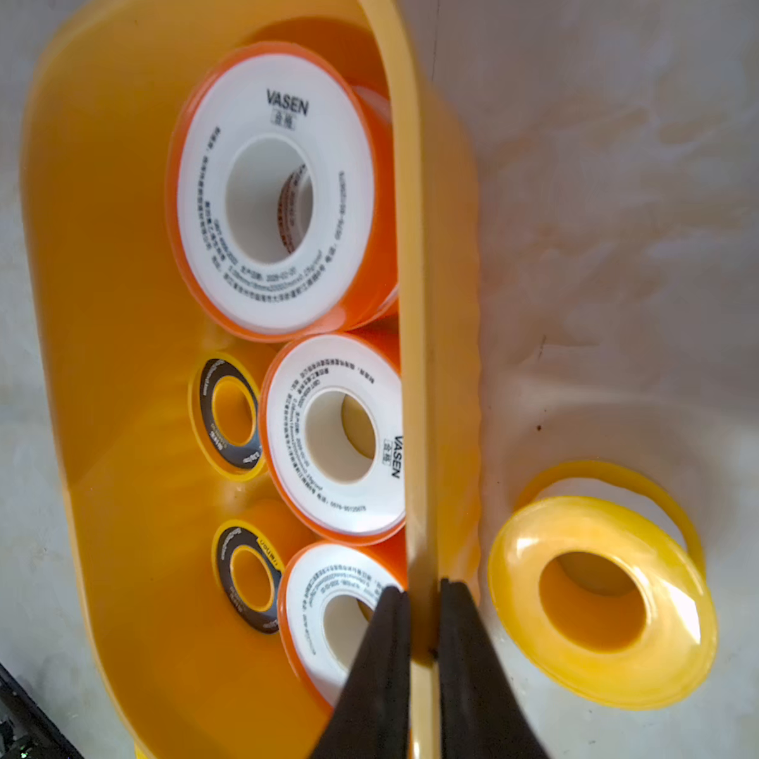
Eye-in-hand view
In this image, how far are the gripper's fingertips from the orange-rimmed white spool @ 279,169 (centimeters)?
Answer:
Approximately 12.2 centimetres
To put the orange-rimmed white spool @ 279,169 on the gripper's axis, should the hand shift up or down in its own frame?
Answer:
Up
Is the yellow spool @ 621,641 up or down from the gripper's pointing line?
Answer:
Down
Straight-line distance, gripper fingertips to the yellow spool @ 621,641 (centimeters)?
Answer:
Approximately 6.2 centimetres
